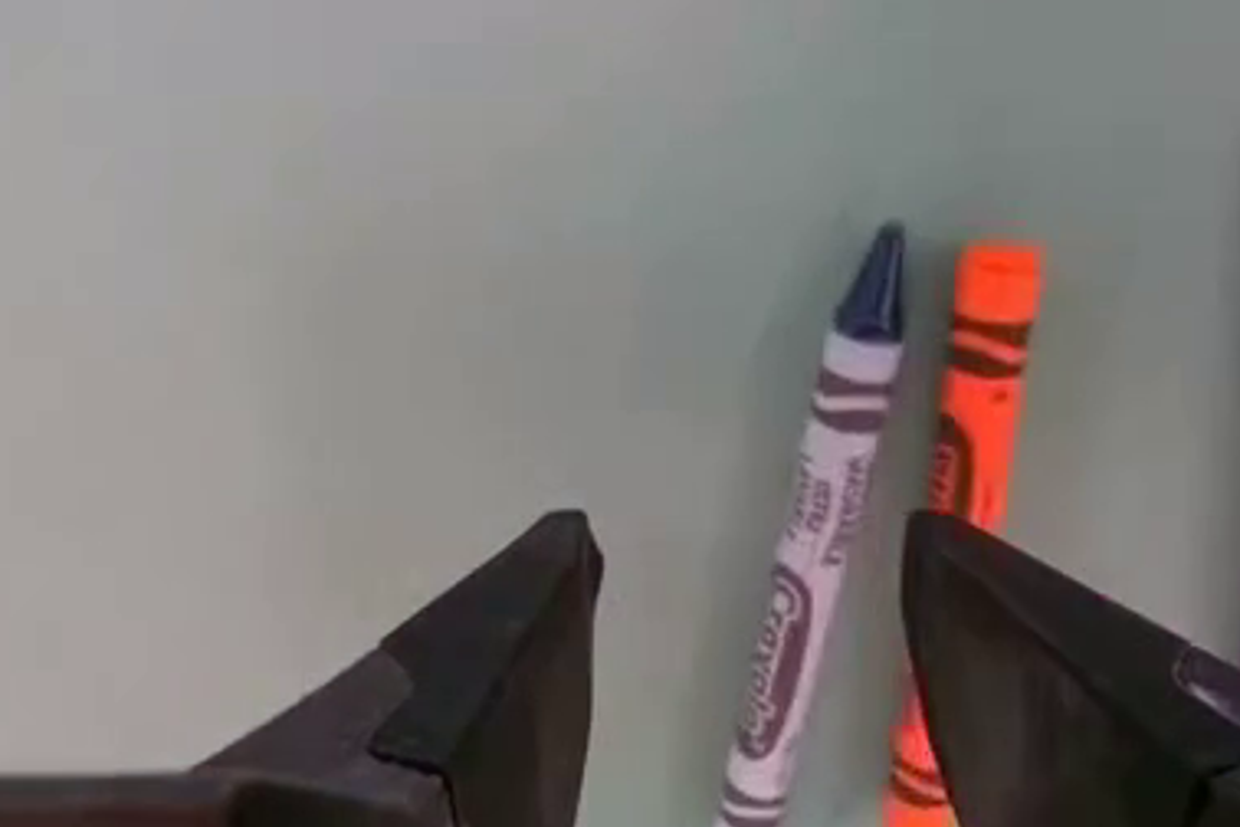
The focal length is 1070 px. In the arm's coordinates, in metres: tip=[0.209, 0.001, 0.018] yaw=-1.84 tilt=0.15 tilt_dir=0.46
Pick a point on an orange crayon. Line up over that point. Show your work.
Orange crayon: at (1002, 267)
Going straight down, the gripper lands at: (747, 565)
Gap right in the picture ≈ 0.023 m
Gap up in the picture ≈ 0.031 m
Picture right, in the arm's axes = (cos(yaw), sin(yaw)) = (cos(-1.84), sin(-1.84)) = (-0.266, -0.964)
Picture up, in the arm's axes = (-sin(yaw), cos(yaw)) = (0.964, -0.266)
Move = gap right * picture right + gap up * picture up = 0.023 * (-0.266, -0.964) + 0.031 * (0.964, -0.266) = (0.024, -0.030) m
New position = tip + move = (0.209, 0.001) + (0.024, -0.030) = (0.233, -0.029) m
Distance to move = sqrt(0.024^2 + (-0.030)^2) = 0.038 m
Lined up before the move (within 0.02 m)? 0.038 >= 0.02, so no
